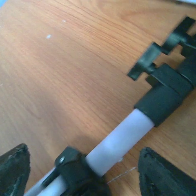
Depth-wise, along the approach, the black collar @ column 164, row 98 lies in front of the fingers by 3.7 cm.
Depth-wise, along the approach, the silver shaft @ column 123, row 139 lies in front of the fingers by 2.5 cm.
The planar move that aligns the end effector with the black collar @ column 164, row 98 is 6.0 cm right and 1.6 cm up.
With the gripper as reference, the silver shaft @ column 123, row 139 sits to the right.
